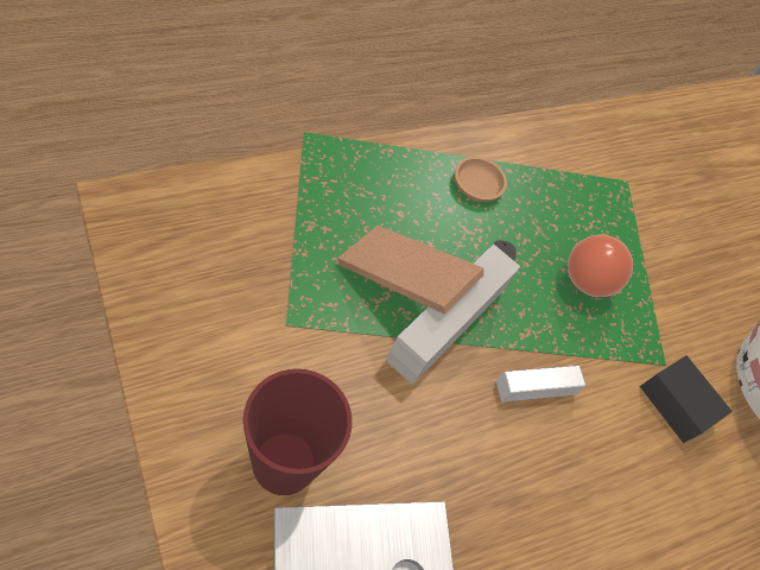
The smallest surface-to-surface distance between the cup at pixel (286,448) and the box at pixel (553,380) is 0.159m.
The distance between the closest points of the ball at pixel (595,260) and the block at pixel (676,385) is 0.077m.
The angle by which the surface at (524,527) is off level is 0 deg.
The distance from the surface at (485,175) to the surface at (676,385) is 0.266m.
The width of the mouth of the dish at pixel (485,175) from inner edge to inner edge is 0.047m.
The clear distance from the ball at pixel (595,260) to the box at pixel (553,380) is 0.074m.
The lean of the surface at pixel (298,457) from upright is 90 deg.
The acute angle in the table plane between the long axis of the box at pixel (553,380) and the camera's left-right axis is 10 deg.
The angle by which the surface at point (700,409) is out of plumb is 90 deg.
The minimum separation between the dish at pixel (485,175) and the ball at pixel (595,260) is 0.088m.
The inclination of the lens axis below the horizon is 58 deg.
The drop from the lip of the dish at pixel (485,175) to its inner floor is 0.008m.
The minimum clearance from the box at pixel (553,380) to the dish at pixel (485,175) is 0.180m.
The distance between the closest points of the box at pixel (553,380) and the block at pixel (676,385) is 0.064m.
